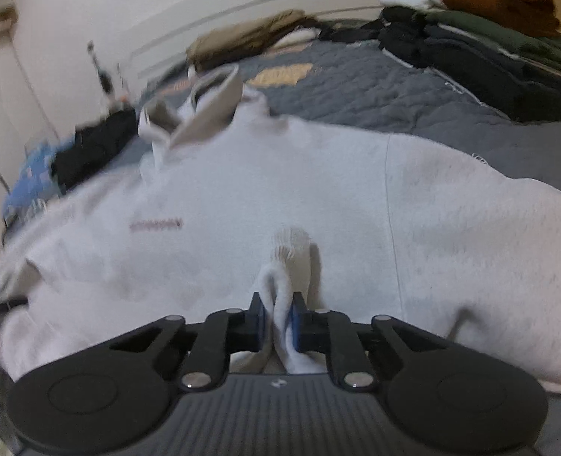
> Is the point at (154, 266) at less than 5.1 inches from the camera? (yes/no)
No
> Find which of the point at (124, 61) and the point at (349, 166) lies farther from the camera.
point at (124, 61)
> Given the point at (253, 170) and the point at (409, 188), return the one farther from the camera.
point at (253, 170)
